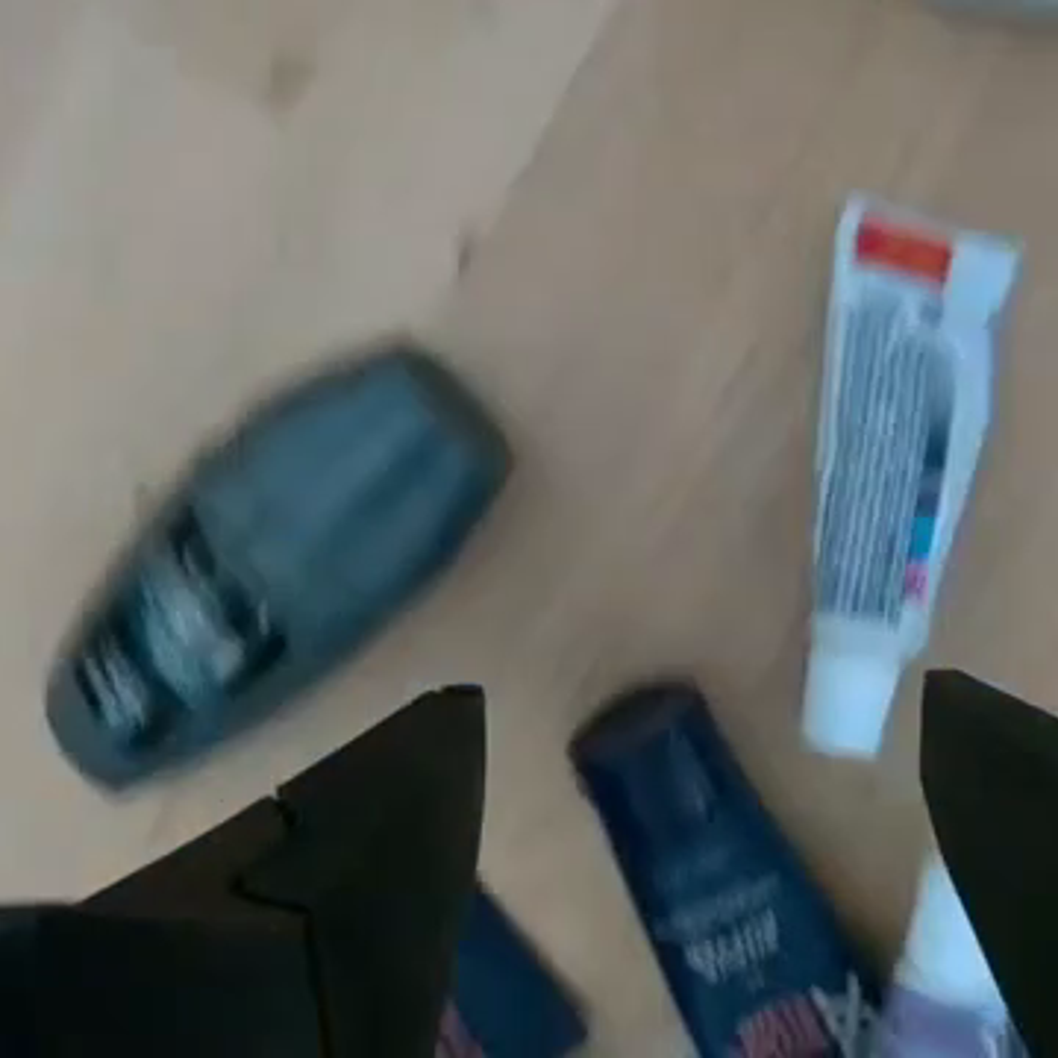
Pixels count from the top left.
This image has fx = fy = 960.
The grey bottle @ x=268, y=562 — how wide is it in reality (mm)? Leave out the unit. 43
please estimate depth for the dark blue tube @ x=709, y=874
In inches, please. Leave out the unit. 7.0
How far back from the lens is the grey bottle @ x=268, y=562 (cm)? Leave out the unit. 16.2
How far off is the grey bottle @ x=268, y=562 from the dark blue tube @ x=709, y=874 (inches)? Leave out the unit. 3.9
